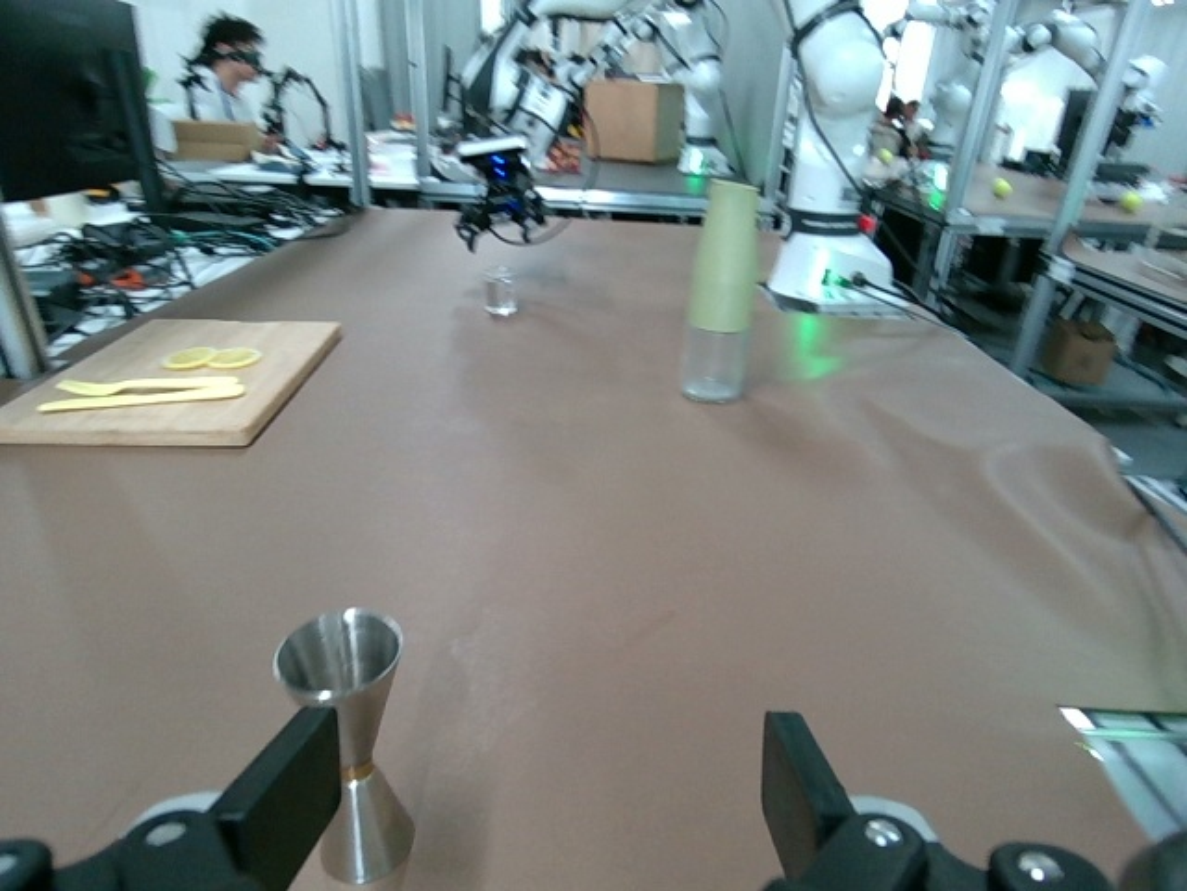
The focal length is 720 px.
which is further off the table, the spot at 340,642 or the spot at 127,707 the spot at 340,642
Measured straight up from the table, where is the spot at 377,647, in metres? 0.103m
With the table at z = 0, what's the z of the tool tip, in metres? 0.181m
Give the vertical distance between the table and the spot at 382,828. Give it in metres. 0.021m
